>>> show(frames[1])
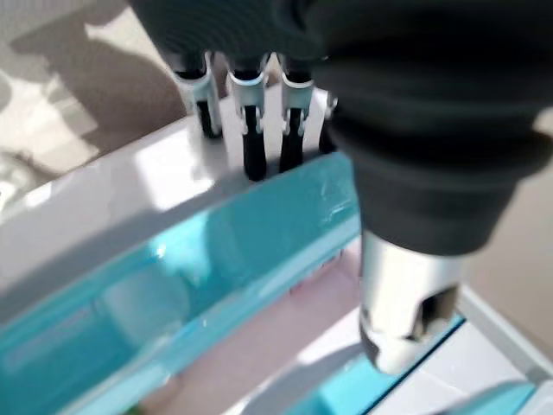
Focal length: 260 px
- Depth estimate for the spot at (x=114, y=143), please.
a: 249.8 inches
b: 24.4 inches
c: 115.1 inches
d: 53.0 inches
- b
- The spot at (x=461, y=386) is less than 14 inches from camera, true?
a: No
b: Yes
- b
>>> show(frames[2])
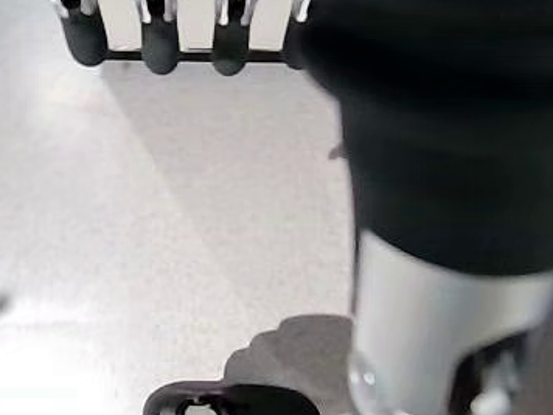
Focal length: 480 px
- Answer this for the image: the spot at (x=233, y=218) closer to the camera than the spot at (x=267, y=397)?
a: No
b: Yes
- a
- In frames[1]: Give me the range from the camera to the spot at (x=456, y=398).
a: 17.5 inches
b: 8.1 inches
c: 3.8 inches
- b
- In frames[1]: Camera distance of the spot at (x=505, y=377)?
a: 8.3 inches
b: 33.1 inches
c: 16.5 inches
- a
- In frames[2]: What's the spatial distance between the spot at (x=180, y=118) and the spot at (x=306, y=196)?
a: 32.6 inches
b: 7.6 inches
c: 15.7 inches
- b
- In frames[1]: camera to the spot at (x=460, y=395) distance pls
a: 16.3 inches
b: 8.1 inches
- b
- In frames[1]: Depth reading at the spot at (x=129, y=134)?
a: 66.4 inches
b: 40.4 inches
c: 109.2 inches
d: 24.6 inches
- d
